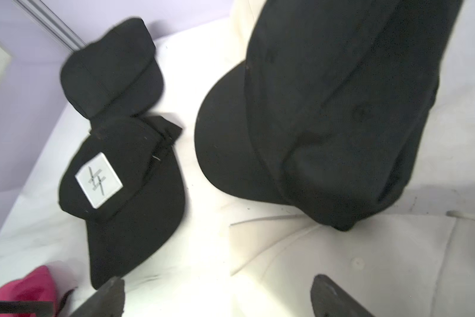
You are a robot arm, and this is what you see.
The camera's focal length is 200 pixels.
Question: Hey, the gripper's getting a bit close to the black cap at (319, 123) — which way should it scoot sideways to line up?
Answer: Right.

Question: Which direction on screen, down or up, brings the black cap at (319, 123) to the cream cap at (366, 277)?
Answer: Down.

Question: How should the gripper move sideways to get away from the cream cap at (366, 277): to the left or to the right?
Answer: Left.

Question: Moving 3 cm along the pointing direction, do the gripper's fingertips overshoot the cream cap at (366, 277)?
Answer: Yes.

